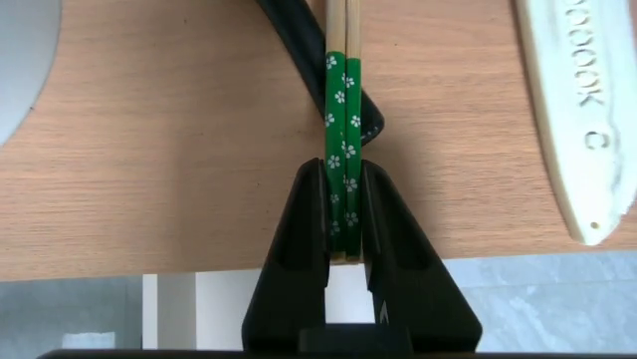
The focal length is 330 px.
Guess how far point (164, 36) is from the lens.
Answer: around 5.8 inches
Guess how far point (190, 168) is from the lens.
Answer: around 5.6 inches
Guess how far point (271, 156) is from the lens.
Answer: around 5.7 inches
